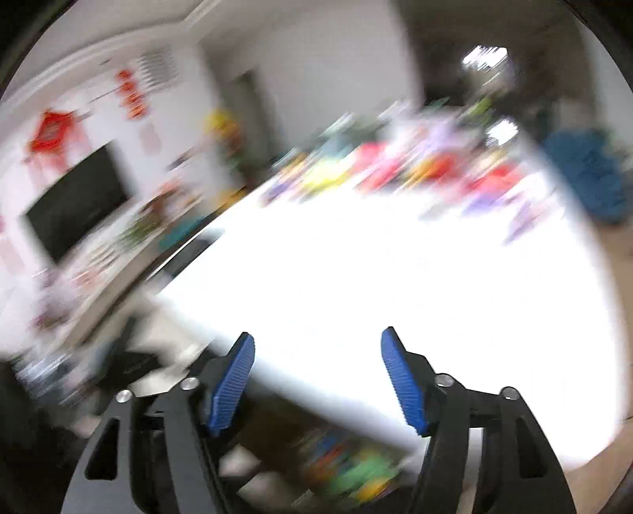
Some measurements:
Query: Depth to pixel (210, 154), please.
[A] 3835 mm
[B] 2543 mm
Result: B
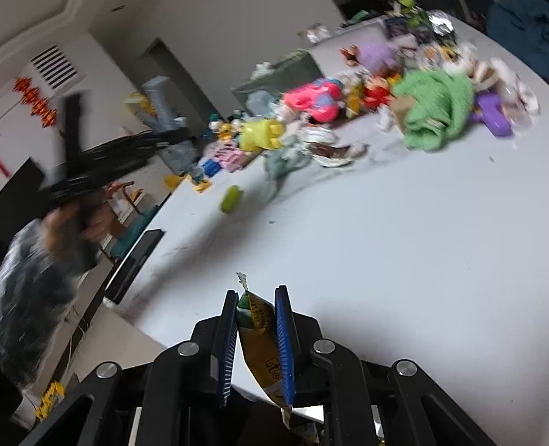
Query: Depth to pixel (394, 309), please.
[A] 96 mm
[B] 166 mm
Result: B
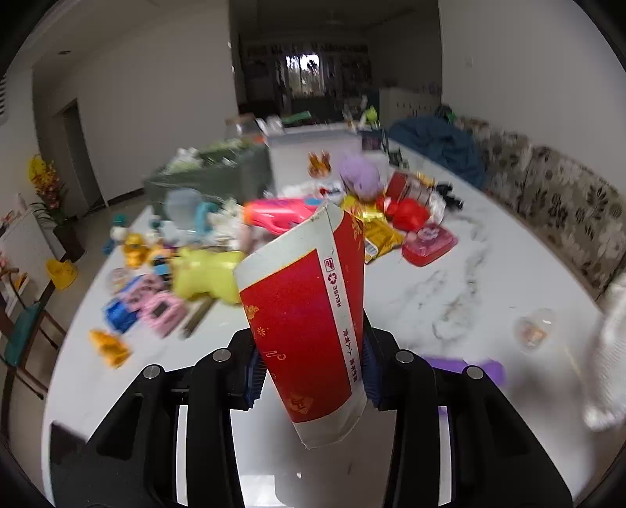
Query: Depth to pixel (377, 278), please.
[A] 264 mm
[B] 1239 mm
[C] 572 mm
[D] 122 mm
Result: A
